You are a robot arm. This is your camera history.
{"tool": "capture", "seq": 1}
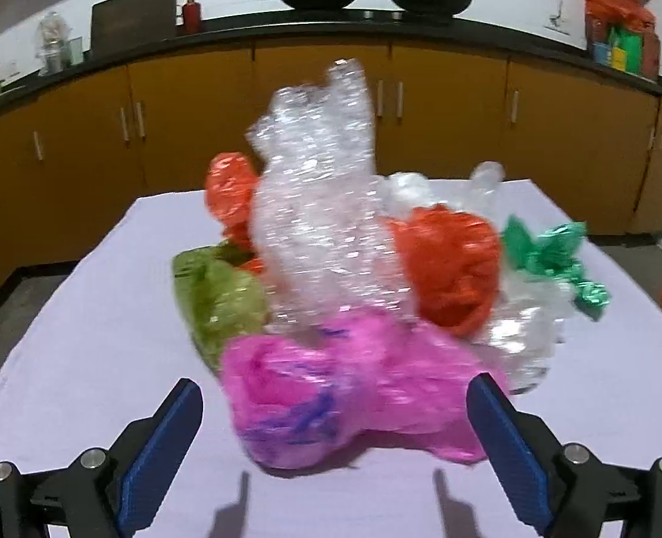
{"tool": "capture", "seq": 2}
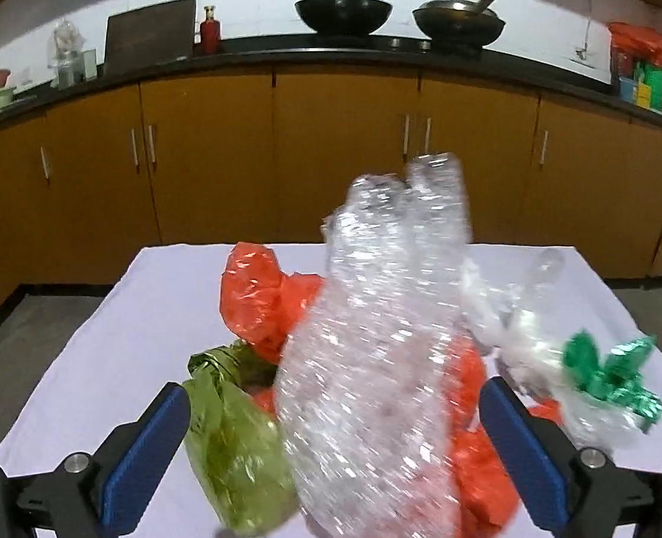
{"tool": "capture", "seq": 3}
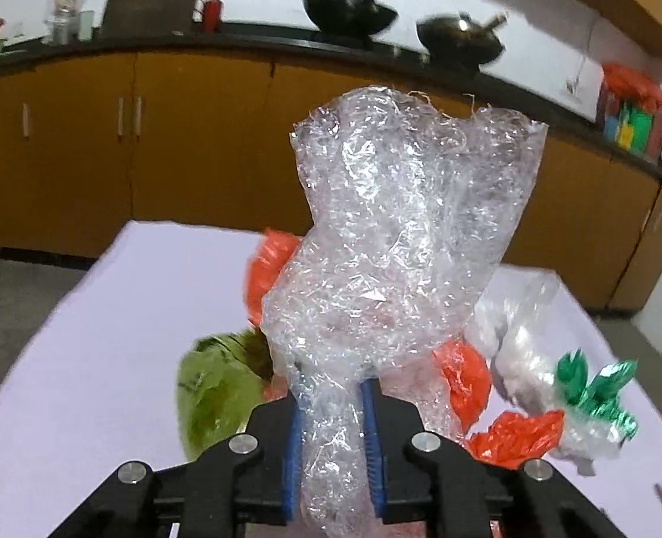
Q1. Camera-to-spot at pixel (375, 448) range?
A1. 7.4 cm

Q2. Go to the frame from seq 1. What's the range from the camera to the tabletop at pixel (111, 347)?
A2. 23.8 cm

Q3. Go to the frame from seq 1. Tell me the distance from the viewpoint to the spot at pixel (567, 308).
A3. 22.3 cm

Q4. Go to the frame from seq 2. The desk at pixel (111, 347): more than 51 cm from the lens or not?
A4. no

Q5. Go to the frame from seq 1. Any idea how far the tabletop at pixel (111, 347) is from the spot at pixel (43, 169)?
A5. 119.4 cm

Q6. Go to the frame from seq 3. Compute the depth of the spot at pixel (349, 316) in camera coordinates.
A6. 10.3 cm

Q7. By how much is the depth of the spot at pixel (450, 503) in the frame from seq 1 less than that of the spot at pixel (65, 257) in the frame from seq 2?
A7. 94.3 cm

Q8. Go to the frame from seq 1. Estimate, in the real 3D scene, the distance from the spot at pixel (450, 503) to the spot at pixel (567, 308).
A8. 16.1 cm

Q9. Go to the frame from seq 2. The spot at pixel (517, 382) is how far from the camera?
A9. 24.7 cm

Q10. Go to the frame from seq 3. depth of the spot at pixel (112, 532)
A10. 4.4 cm

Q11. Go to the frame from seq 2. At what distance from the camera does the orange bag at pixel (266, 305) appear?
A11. 21.1 cm

